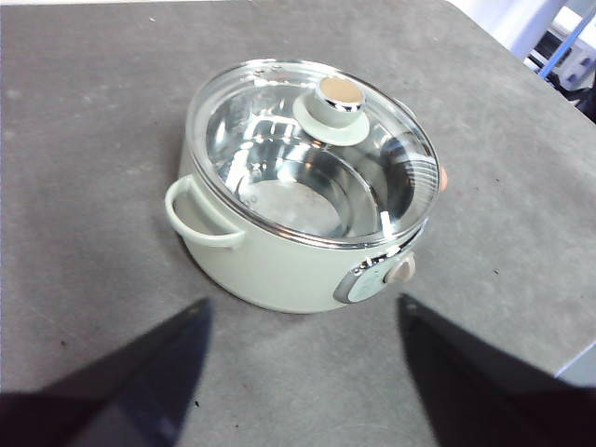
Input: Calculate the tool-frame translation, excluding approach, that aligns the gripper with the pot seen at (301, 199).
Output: Left 0.4 centimeters / down 7.9 centimeters.
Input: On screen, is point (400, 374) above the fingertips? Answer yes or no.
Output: No.
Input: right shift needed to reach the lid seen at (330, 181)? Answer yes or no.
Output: Yes.
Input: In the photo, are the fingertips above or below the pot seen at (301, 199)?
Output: Below.
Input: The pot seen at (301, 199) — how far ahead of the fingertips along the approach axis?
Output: About 37.3 centimeters.
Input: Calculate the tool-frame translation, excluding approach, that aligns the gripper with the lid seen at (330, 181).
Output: Right 3.1 centimeters / down 5.9 centimeters.
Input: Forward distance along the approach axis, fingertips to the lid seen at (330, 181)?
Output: About 38.4 centimeters.
